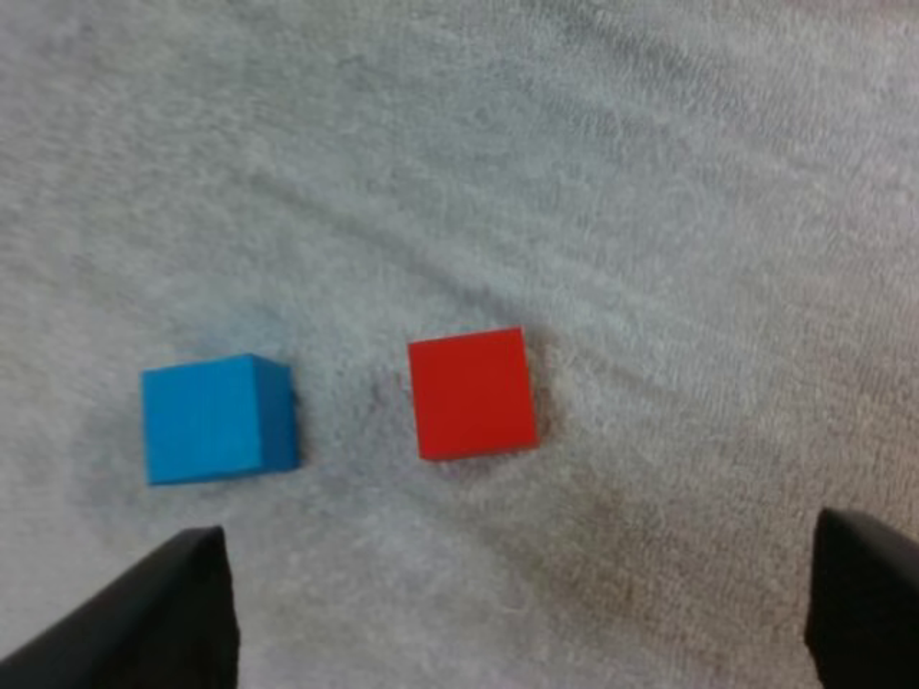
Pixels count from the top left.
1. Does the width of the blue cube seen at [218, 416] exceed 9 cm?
No.
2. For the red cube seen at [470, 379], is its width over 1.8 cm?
Yes.
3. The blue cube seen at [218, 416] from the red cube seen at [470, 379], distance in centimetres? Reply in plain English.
A straight line from the blue cube seen at [218, 416] to the red cube seen at [470, 379] would be 8.2 cm long.
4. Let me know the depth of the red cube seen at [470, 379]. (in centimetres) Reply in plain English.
The camera depth at the red cube seen at [470, 379] is 28.6 cm.
